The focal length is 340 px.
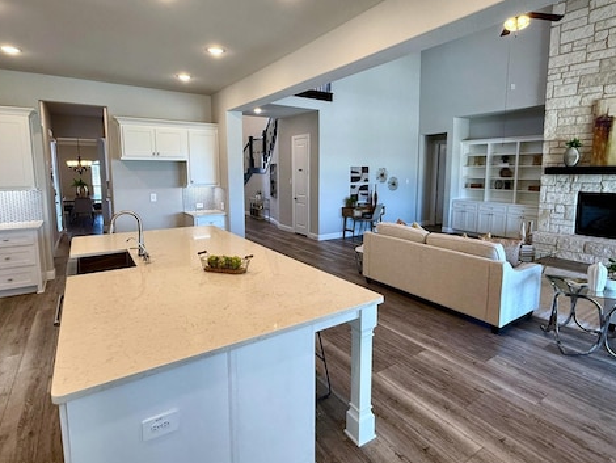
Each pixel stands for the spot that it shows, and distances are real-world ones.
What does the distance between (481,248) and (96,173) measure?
1212 centimetres

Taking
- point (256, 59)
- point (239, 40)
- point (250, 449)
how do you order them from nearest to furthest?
point (250, 449), point (239, 40), point (256, 59)

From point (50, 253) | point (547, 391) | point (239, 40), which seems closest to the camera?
point (547, 391)

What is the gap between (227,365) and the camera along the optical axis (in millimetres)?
1494

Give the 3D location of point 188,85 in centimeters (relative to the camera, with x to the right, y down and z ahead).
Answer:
(-182, -223, 512)

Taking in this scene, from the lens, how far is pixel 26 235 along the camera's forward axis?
4.16 metres

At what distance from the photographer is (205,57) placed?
376cm

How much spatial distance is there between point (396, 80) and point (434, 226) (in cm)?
399

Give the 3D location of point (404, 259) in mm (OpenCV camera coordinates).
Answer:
(1156, 313, 4097)

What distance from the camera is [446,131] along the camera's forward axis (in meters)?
8.31

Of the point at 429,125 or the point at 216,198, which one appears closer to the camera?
the point at 216,198

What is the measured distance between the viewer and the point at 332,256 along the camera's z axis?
6303mm

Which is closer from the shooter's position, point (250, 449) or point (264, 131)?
point (250, 449)

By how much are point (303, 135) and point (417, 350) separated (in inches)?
234

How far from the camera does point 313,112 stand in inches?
290

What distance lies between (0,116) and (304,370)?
15.8ft

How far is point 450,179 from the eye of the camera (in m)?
8.21

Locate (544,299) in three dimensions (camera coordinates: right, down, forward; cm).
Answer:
(290, 82, 419)

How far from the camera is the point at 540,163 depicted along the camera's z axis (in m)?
7.00

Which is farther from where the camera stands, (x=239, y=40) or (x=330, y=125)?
(x=330, y=125)

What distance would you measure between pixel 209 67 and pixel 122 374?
3.92 m

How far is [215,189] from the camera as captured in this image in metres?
5.94

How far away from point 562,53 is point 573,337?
16.8 ft
